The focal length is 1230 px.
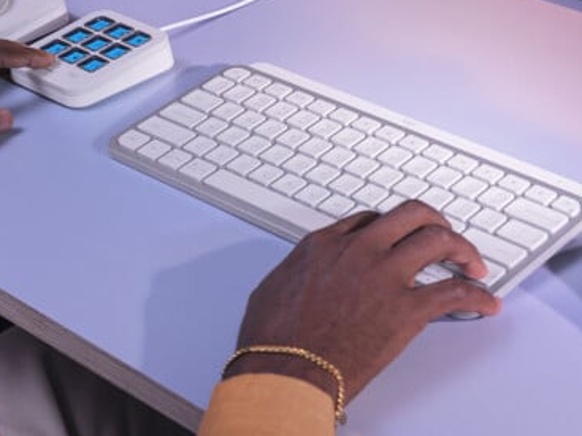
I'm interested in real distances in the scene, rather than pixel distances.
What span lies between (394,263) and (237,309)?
10 cm

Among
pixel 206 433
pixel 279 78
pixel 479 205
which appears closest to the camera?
pixel 206 433

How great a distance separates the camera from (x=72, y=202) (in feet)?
2.73

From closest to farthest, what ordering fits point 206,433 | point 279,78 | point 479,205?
point 206,433, point 479,205, point 279,78

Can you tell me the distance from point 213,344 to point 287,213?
0.11 meters

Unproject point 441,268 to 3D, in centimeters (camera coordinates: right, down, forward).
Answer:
(9, 3, 71)

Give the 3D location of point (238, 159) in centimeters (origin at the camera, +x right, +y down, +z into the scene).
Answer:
(-3, -4, 82)

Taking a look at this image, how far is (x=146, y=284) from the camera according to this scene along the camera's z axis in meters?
0.75

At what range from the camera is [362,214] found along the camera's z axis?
0.73 m

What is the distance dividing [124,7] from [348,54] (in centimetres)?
21

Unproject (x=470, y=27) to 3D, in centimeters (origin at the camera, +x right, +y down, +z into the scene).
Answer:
(14, -15, 98)

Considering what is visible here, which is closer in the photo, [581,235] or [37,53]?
[581,235]

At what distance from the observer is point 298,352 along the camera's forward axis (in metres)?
0.66

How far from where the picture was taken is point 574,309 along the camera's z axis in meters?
0.71

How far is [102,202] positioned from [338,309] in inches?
8.7

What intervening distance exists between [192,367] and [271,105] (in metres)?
0.24

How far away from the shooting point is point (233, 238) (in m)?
0.79

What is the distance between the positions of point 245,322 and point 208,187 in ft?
0.48

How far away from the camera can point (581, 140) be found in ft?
2.76

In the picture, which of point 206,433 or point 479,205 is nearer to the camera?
point 206,433

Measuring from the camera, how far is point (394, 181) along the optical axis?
78 centimetres

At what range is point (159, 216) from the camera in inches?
31.8

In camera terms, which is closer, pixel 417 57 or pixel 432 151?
pixel 432 151
